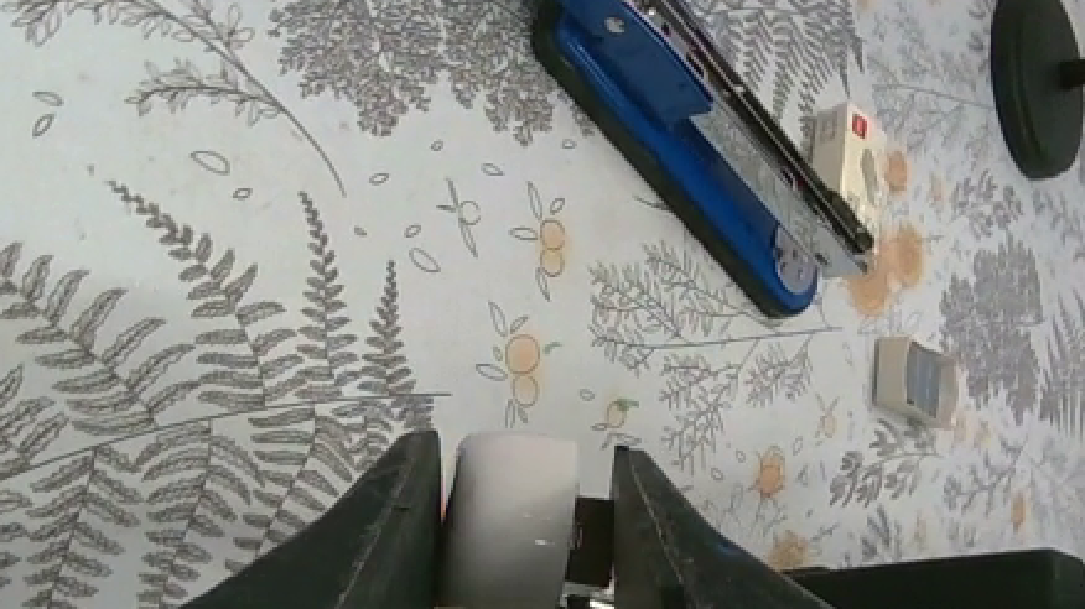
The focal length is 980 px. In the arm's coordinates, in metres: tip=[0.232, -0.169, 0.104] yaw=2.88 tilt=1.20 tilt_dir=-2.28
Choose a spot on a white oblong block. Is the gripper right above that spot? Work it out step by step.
White oblong block: at (514, 493)
Going straight down, the gripper lands at: (236, 464)
Gap right in the picture ≈ -0.015 m (measured in the arm's xy plane; from this camera angle, the point appears right of the landing spot)
Gap up in the picture ≈ -0.004 m
Picture right, in the arm's axes = (cos(yaw), sin(yaw)) = (cos(2.88), sin(2.88)) = (-0.966, 0.259)
Picture up, in the arm's axes = (-sin(yaw), cos(yaw)) = (-0.259, -0.966)
Move = gap right × picture right + gap up × picture up = -0.015 × (-0.966, 0.259) + (-0.004) × (-0.259, -0.966) = (0.016, 0.000) m
New position = tip + move = (0.232, -0.169) + (0.016, 0.000) = (0.248, -0.169) m
Distance to move = √(0.016² + 0.000²) = 0.016 m
Lined up (within 0.02 m)? 0.016 < 0.02, so yes
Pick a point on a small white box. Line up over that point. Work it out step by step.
Small white box: at (843, 139)
Going straight down, the gripper lands at: (236, 464)
Gap right in the picture ≈ 0.235 m
Gap up in the picture ≈ 0.125 m
Picture right, in the arm's axes = (cos(yaw), sin(yaw)) = (cos(2.88), sin(2.88)) = (-0.966, 0.259)
Picture up, in the arm's axes = (-sin(yaw), cos(yaw)) = (-0.259, -0.966)
Move = gap right × picture right + gap up × picture up = 0.235 × (-0.966, 0.259) + 0.125 × (-0.259, -0.966) = (-0.259, -0.060) m
New position = tip + move = (0.232, -0.169) + (-0.259, -0.060) = (-0.027, -0.229) m
Distance to move = √((-0.259)² + (-0.060)²) = 0.266 m
Lined up before moving (within 0.02 m)? 0.266 ≥ 0.02, so no
